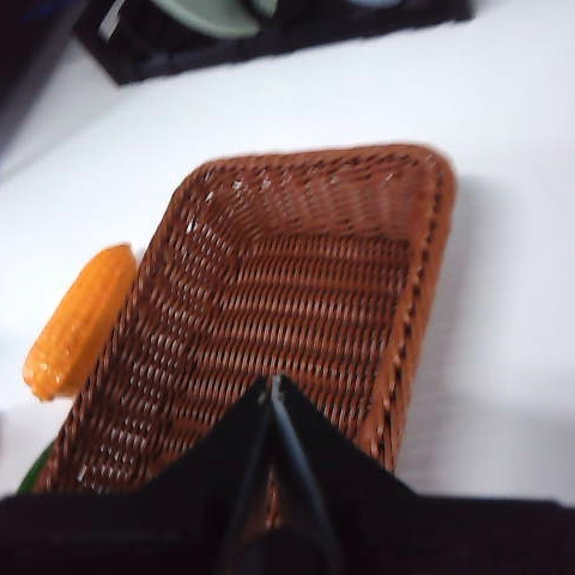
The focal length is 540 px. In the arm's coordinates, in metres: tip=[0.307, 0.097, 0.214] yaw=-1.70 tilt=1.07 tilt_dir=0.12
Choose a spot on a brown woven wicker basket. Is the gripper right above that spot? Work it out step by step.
Brown woven wicker basket: pixel (291, 264)
Going straight down, the gripper lands at: (427, 563)
Gap right in the picture ≈ -0.057 m
Gap up in the picture ≈ 0.183 m
Picture right, in the arm's axes = (cos(yaw), sin(yaw)) = (cos(-1.70), sin(-1.70)) = (-0.129, -0.992)
Picture up, in the arm's axes = (-sin(yaw), cos(yaw)) = (0.992, -0.129)
Move = gap right · picture right + gap up · picture up = -0.057 · (-0.129, -0.992) + 0.183 · (0.992, -0.129) = (0.189, 0.033) m
Goal = tip + move = (0.307, 0.097) + (0.189, 0.033) = (0.496, 0.130) m
Distance to move = √(0.189² + 0.033²) = 0.192 m
Lined up (within 0.02 m)? 0.192 ≥ 0.02, so no
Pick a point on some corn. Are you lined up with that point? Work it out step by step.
Corn: pixel (62, 356)
Going straight down, the gripper lands at: (427, 563)
Gap right in the picture ≈ -0.209 m
Gap up in the picture ≈ 0.127 m
Picture right, in the arm's axes = (cos(yaw), sin(yaw)) = (cos(-1.70), sin(-1.70)) = (-0.129, -0.992)
Picture up, in the arm's axes = (-sin(yaw), cos(yaw)) = (0.992, -0.129)
Move = gap right · picture right + gap up · picture up = -0.209 · (-0.129, -0.992) + 0.127 · (0.992, -0.129) = (0.153, 0.191) m
Goal = tip + move = (0.307, 0.097) + (0.153, 0.191) = (0.460, 0.288) m
Distance to move = √(0.153² + 0.191²) = 0.245 m
Lined up (within 0.02 m)? 0.245 ≥ 0.02, so no
